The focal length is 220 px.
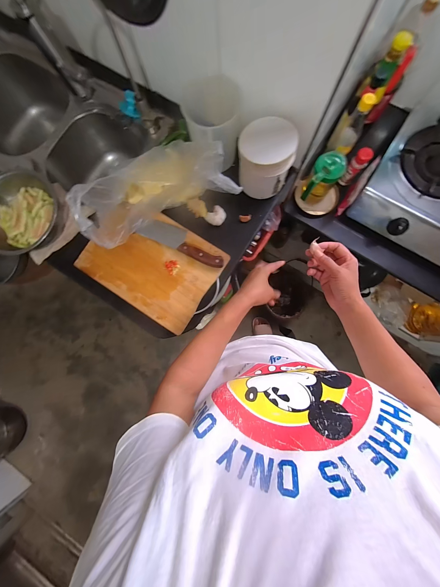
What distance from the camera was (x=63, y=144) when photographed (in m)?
0.663

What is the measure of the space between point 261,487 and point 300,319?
50.90 inches

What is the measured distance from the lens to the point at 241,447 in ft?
0.632

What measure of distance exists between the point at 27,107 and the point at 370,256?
139.9 cm

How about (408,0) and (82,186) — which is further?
(408,0)

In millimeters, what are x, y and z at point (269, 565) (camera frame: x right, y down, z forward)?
(30, 164, 132)

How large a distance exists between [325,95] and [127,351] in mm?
1504

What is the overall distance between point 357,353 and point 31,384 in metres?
1.815

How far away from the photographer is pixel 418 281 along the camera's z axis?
74.5 cm

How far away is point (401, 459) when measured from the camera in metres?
0.164

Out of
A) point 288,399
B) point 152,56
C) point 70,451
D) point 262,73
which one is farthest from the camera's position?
point 70,451

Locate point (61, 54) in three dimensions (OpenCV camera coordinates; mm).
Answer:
(-404, -610, 558)

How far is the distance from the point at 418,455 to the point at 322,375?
0.092 m

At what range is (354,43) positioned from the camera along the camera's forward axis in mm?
331

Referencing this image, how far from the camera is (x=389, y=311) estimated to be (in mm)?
1148

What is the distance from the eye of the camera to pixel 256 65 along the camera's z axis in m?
0.450

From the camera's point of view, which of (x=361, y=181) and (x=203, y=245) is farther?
(x=361, y=181)

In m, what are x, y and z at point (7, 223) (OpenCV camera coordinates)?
(-0.558, -0.185, 0.574)

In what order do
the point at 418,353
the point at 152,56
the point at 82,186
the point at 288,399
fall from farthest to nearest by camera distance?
the point at 418,353
the point at 152,56
the point at 82,186
the point at 288,399

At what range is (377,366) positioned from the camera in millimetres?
370

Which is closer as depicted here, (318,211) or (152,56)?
(152,56)

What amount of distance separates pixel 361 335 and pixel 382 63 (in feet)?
2.443

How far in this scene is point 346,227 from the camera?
768 millimetres
